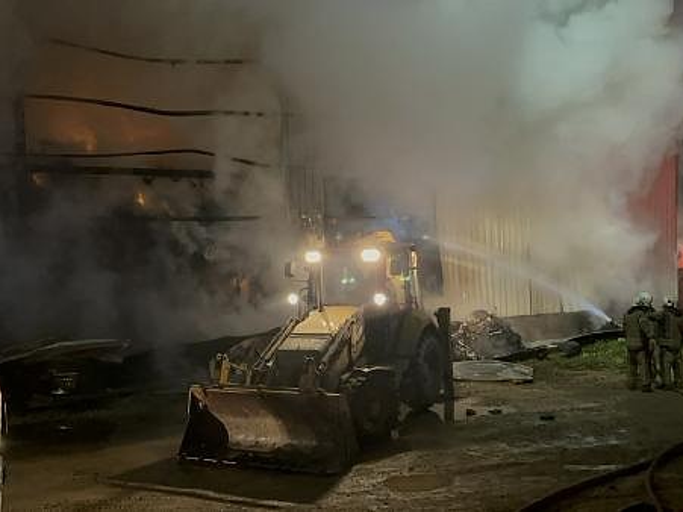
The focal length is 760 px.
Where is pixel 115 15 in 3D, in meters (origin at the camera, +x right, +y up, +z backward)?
(-3.85, 4.10, -12.98)

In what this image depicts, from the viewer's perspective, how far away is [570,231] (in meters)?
16.0

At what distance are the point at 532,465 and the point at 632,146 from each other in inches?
411

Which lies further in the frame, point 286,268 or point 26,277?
point 26,277

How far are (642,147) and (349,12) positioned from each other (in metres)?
7.61

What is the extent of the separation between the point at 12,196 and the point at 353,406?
721 cm

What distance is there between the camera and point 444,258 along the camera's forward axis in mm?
15685

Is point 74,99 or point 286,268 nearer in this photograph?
point 286,268

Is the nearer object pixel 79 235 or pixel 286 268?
pixel 286 268

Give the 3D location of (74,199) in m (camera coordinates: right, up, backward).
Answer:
(-4.52, 0.96, -12.92)

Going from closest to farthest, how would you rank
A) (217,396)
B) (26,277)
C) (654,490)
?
1. (654,490)
2. (217,396)
3. (26,277)

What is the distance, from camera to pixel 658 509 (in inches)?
212

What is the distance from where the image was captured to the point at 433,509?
19.8 ft

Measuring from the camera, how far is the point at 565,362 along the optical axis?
1265 centimetres

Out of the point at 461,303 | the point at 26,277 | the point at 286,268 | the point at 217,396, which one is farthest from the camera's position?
the point at 461,303

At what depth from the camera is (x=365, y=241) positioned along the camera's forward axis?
955cm

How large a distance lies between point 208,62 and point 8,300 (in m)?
5.33

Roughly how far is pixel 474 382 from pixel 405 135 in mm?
4408

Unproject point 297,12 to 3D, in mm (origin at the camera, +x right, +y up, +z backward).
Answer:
(-696, 3862, -12025)

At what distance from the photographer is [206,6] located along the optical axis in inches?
519

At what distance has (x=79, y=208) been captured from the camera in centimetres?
1295

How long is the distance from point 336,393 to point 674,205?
1274 cm

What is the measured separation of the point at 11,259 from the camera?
1204 centimetres
